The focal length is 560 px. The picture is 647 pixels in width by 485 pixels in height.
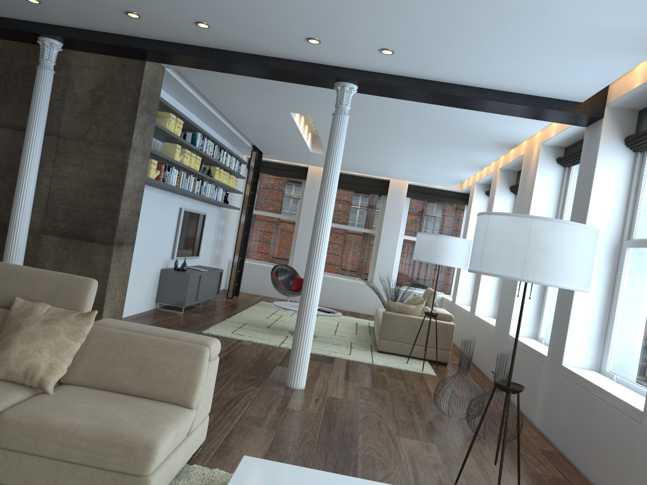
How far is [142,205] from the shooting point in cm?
722

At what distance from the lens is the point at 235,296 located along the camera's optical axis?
11.5m

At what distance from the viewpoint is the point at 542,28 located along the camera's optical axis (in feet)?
11.9

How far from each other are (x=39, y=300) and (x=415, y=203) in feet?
33.1

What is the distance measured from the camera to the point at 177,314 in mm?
8199

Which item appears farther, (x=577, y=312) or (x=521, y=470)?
(x=577, y=312)

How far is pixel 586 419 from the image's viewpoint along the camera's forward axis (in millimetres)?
4281

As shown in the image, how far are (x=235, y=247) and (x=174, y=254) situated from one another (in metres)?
2.43

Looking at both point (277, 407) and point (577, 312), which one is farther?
point (577, 312)

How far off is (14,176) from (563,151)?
6145 millimetres

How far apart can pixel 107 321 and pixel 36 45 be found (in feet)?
12.5

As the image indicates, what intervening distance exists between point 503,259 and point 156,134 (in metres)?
5.08

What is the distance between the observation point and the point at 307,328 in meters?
5.23

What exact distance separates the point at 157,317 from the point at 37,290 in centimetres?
444

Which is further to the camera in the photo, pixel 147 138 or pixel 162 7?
pixel 147 138

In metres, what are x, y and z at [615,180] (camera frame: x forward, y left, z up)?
(4.94, -2.57, 0.55)

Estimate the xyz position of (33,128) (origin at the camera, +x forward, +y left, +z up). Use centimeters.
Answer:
(545, 282, 111)

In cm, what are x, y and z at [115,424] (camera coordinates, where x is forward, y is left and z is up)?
(262, 97, -85)

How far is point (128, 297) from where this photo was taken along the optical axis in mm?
7278

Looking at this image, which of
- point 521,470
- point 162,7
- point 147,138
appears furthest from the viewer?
point 147,138

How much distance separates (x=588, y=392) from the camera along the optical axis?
432 centimetres

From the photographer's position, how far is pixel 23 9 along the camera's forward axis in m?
5.02

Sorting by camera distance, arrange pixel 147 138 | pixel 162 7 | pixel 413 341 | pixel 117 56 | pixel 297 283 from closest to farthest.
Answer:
pixel 162 7
pixel 117 56
pixel 147 138
pixel 413 341
pixel 297 283
